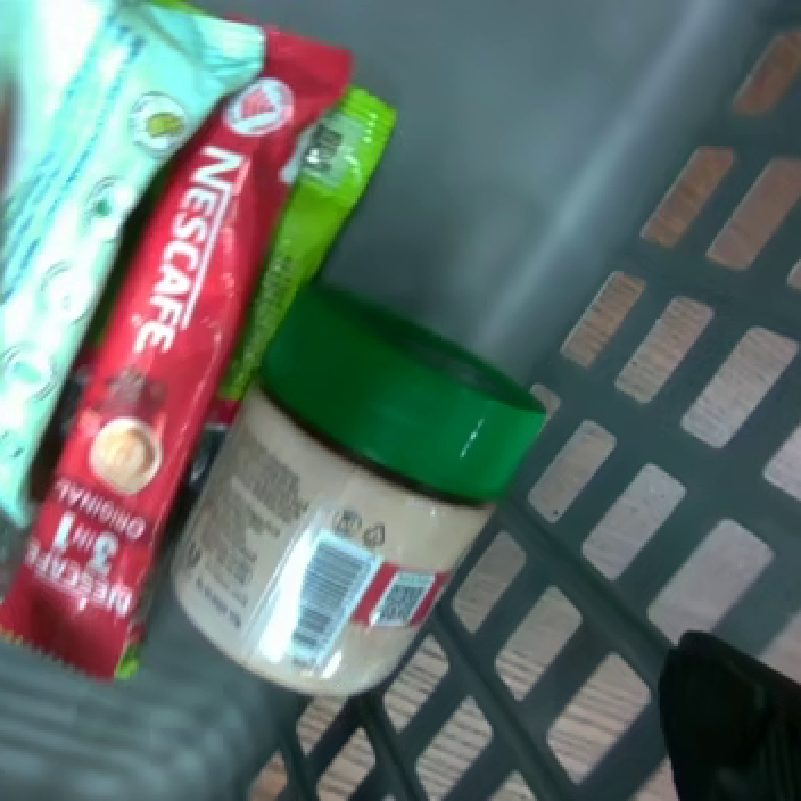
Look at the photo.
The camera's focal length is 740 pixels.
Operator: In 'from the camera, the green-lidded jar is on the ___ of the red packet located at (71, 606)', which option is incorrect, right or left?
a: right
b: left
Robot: b
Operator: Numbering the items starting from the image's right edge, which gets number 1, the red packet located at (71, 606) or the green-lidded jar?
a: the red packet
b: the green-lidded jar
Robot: b
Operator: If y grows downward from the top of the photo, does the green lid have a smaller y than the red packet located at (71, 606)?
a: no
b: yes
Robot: b
